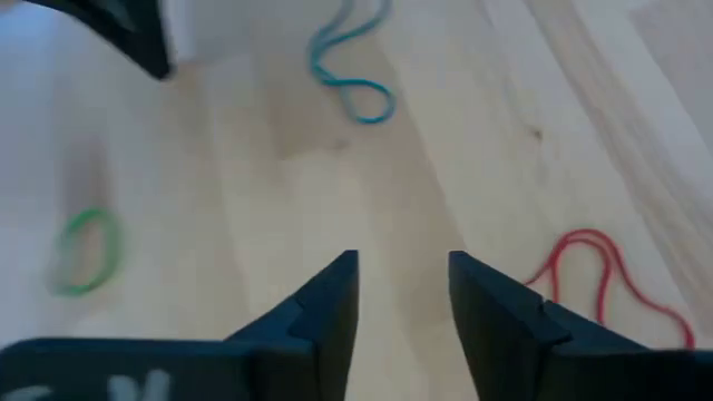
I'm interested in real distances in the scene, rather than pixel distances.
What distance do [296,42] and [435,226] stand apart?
16.8 centimetres

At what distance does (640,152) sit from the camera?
0.20m

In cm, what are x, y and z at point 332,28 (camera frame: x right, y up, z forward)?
(-2.0, 12.7, 26.0)

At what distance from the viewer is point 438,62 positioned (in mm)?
236

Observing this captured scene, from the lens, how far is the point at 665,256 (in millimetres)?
185

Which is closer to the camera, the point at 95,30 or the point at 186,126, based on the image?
the point at 95,30

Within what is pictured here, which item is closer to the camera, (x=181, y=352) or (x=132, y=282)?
(x=181, y=352)

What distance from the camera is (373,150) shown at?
0.23m

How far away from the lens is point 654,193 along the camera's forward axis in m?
0.19

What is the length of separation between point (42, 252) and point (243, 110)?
195mm

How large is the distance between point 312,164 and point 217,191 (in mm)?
72

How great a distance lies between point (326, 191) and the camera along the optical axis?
0.773ft

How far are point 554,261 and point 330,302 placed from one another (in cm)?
16.8

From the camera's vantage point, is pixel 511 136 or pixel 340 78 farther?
pixel 340 78

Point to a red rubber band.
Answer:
[606, 271]

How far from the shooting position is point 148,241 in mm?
259

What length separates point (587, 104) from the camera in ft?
0.69

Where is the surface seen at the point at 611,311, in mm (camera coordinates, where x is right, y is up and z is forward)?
(130, -56, 185)
